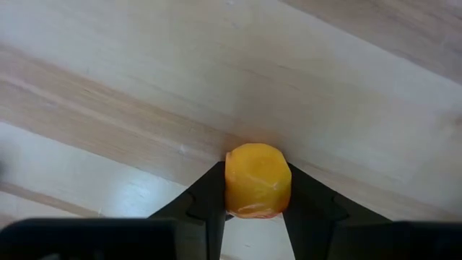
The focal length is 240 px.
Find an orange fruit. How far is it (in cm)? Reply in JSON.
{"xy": [257, 170], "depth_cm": 9.0}
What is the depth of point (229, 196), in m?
0.091
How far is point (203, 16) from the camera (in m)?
0.085
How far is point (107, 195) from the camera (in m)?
0.123
